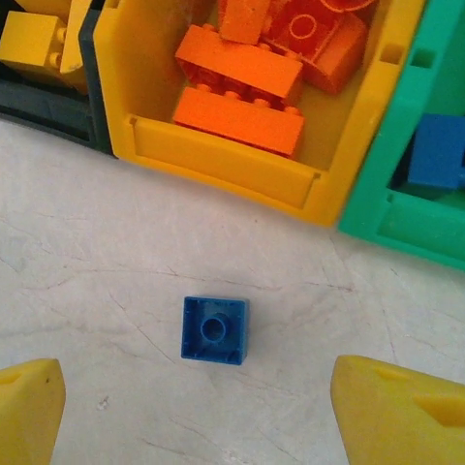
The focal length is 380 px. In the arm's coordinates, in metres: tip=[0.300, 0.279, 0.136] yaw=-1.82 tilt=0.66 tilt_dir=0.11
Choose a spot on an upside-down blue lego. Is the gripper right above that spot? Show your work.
Upside-down blue lego: at (214, 330)
Where the gripper would land: (252, 331)
Gap right in the picture ≈ -0.019 m
Gap up in the picture ≈ 0.000 m
Picture right, in the arm's axes = (cos(yaw), sin(yaw)) = (cos(-1.82), sin(-1.82)) = (-0.247, -0.969)
Picture up, in the arm's axes = (-sin(yaw), cos(yaw)) = (0.969, -0.247)
Move = gap right × picture right + gap up × picture up = -0.019 × (-0.247, -0.969) + 0.000 × (0.969, -0.247) = (0.005, 0.018) m
Target = tip + move = (0.300, 0.279) + (0.005, 0.018) = (0.305, 0.297) m
Distance to move = √(0.005² + 0.018²) = 0.019 m
Lined up (within 0.02 m)? 0.019 < 0.02, so yes
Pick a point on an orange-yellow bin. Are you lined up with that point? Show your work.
Orange-yellow bin: at (224, 165)
Where the gripper would land: (252, 331)
Gap right in the picture ≈ -0.006 m
Gap up in the picture ≈ 0.080 m
Picture right, in the arm's axes = (cos(yaw), sin(yaw)) = (cos(-1.82), sin(-1.82)) = (-0.247, -0.969)
Picture up, in the arm's axes = (-sin(yaw), cos(yaw)) = (0.969, -0.247)
Move = gap right × picture right + gap up × picture up = -0.006 × (-0.247, -0.969) + 0.080 × (0.969, -0.247) = (0.079, -0.014) m
Target = tip + move = (0.300, 0.279) + (0.079, -0.014) = (0.379, 0.265) m
Distance to move = √(0.079² + (-0.014)²) = 0.080 m
Lined up (within 0.02 m)? 0.080 ≥ 0.02, so no
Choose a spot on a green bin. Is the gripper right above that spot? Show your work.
Green bin: at (427, 228)
Where the gripper would land: (252, 331)
Gap right in the picture ≈ 0.076 m
Gap up in the picture ≈ 0.045 m
Picture right, in the arm's axes = (cos(yaw), sin(yaw)) = (cos(-1.82), sin(-1.82)) = (-0.247, -0.969)
Picture up, in the arm's axes = (-sin(yaw), cos(yaw)) = (0.969, -0.247)
Move = gap right × picture right + gap up × picture up = 0.076 × (-0.247, -0.969) + 0.045 × (0.969, -0.247) = (0.025, -0.085) m
Target = tip + move = (0.300, 0.279) + (0.025, -0.085) = (0.325, 0.194) m
Distance to move = √(0.025² + (-0.085)²) = 0.089 m
Lined up (within 0.02 m)? 0.089 ≥ 0.02, so no
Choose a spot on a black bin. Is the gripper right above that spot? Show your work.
Black bin: at (31, 97)
Where the gripper would land: (252, 331)
Gap right in the picture ≈ -0.115 m
Gap up in the picture ≈ 0.131 m
Picture right, in the arm's axes = (cos(yaw), sin(yaw)) = (cos(-1.82), sin(-1.82)) = (-0.247, -0.969)
Picture up, in the arm's axes = (-sin(yaw), cos(yaw)) = (0.969, -0.247)
Move = gap right × picture right + gap up × picture up = -0.115 × (-0.247, -0.969) + 0.131 × (0.969, -0.247) = (0.155, 0.079) m
Target = tip + move = (0.300, 0.279) + (0.155, 0.079) = (0.455, 0.358) m
Distance to move = √(0.155² + 0.079²) = 0.174 m
Lined up (within 0.02 m)? 0.174 ≥ 0.02, so no
